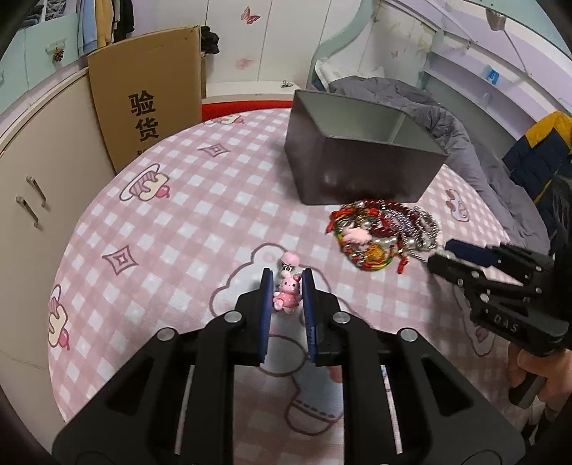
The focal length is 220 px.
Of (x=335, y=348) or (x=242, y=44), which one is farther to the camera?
(x=242, y=44)

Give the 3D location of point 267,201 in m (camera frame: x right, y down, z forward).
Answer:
(-0.016, -0.016, 0.181)

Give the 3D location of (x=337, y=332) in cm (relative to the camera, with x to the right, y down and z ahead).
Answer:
(1.8, 4.0, 7.1)

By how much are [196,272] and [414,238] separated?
0.585 feet

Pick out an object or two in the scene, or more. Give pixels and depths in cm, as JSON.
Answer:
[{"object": "little pink bunny charm", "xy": [286, 295], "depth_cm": 12.0}]

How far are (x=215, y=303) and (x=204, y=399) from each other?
8.7 cm

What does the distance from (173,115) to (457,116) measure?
80.55 inches

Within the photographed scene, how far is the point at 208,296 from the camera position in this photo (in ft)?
0.41

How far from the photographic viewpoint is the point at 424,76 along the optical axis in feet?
4.79

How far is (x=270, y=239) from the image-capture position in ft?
0.52

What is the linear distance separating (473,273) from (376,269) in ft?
0.27

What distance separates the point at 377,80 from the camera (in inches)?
47.22

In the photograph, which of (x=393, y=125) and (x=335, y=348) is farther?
(x=393, y=125)

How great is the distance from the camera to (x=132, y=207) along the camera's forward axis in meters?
0.15

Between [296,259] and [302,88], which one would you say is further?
[302,88]

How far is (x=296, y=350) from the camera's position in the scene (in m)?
0.11

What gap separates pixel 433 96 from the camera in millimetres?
1497

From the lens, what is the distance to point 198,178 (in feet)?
0.61
